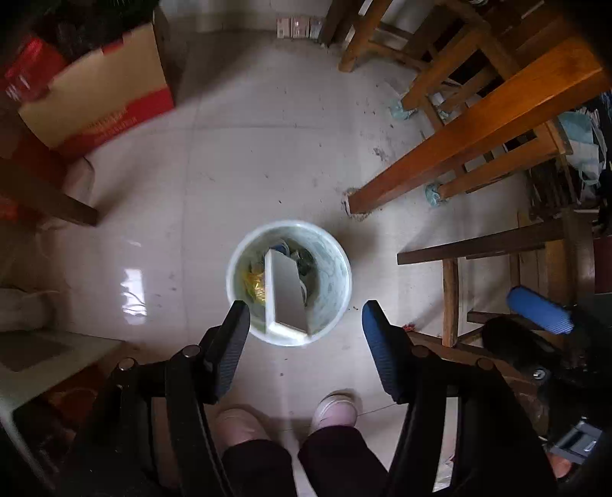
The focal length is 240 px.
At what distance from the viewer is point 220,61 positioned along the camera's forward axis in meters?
0.516

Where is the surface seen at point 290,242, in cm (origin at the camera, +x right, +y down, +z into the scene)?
(-2.6, -0.7, 38.3)

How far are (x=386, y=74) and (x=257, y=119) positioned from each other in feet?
1.801

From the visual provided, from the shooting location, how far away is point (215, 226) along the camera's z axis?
0.475 metres

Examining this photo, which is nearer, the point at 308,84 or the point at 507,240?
the point at 507,240

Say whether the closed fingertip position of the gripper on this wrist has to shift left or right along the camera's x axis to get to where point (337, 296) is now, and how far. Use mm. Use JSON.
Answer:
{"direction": "right", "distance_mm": 52}

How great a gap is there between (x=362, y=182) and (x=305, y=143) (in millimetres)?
175

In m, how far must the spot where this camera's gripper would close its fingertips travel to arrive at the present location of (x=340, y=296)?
0.250

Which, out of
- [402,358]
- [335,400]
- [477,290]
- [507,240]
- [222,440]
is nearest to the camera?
[402,358]

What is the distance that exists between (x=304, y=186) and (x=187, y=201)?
269mm

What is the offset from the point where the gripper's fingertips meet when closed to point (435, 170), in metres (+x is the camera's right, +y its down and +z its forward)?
(0.185, -0.143, 0.157)

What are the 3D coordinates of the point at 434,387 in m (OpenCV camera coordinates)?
(0.040, 0.044, 0.055)

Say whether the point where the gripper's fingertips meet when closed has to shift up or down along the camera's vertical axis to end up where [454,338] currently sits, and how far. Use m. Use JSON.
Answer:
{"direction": "down", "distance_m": 0.148}

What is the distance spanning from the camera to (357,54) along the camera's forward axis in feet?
1.738

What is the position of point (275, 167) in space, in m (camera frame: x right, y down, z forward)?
(-0.071, -0.184, 0.523)

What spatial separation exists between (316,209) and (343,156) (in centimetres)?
16.7

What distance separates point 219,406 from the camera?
1.404 ft

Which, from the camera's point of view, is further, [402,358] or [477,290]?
[477,290]

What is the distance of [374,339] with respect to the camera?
0.306 feet

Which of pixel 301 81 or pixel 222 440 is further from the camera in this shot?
pixel 301 81

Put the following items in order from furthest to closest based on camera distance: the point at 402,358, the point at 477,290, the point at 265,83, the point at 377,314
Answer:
the point at 477,290 → the point at 265,83 → the point at 377,314 → the point at 402,358

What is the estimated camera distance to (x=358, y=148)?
0.588 m

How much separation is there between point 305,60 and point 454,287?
76.6cm

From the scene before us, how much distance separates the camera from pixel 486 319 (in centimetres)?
56.2

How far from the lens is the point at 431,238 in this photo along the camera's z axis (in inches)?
24.31

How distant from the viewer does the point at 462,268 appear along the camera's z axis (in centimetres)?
64.6

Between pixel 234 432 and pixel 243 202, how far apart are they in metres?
0.524
